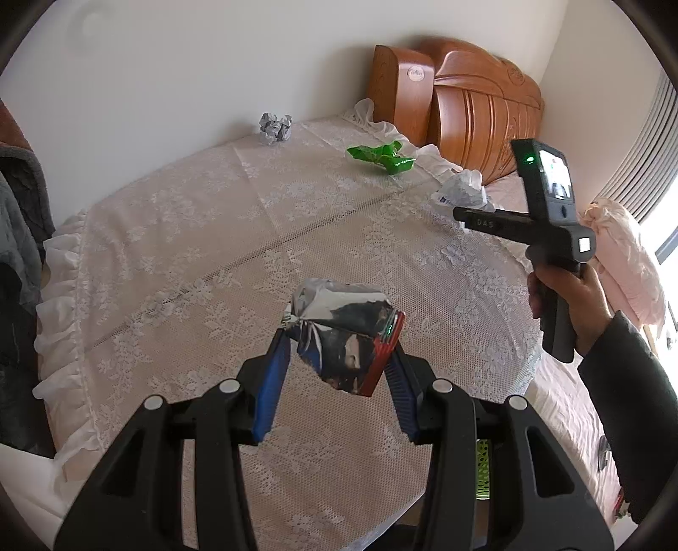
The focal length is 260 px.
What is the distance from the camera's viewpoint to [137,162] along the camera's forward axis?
1.095 feet

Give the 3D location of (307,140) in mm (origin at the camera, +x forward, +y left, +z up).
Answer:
(443, 51, 256)

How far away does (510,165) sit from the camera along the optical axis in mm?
1037

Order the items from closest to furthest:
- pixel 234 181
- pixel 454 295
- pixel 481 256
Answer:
pixel 454 295
pixel 481 256
pixel 234 181

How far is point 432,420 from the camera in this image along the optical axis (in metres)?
0.064

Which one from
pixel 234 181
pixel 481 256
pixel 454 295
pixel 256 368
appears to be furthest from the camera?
pixel 234 181

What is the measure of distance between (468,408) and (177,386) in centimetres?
23.3

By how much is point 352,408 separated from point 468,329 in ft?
0.505

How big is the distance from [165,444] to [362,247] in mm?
278

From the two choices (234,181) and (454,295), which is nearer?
(454,295)

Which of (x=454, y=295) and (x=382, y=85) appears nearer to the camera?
(x=454, y=295)

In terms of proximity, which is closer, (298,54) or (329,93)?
(298,54)

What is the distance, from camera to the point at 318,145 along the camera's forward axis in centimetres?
43.2

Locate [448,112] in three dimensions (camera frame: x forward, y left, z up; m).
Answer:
(0.528, -0.291, 0.421)

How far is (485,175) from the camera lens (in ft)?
2.932

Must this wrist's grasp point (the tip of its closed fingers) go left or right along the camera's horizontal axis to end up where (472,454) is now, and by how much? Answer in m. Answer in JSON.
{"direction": "right", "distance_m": 0.034}

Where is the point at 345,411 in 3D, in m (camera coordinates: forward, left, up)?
(0.203, -0.009, -0.117)

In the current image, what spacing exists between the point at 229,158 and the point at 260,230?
0.196 metres

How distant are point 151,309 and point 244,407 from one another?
231mm

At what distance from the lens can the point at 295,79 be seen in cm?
40.4

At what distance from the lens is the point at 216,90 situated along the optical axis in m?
0.337

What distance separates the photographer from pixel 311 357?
3.91 inches

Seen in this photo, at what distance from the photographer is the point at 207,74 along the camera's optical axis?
302 mm

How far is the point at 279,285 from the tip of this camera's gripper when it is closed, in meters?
0.148

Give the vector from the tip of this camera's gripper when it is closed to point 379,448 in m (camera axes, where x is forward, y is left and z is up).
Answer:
(0.056, -0.039, -0.113)

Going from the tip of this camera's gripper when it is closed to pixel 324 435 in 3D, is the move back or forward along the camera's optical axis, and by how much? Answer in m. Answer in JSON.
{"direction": "forward", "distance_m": 0.059}

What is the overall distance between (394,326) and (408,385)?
0.026 metres
